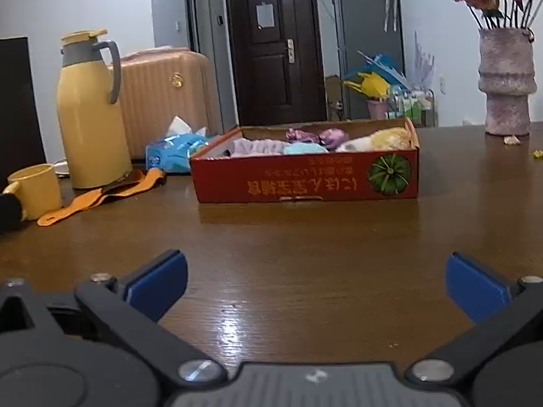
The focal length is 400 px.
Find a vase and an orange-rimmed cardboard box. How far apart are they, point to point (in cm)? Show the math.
Vase: at (505, 69), depth ≈ 77.2 cm
Orange-rimmed cardboard box: at (363, 174), depth ≈ 52.7 cm
Gap in the image plane ≈ 40.2 cm
Depth gap = 77.2 - 52.7 = 24.5 cm
Straight-line distance = √(gap in the image plane² + depth gap²) = √(40.2² + 24.5²) = 47.1 cm
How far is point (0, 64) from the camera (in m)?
0.54
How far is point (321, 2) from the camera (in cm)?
478.8
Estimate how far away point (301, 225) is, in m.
0.48
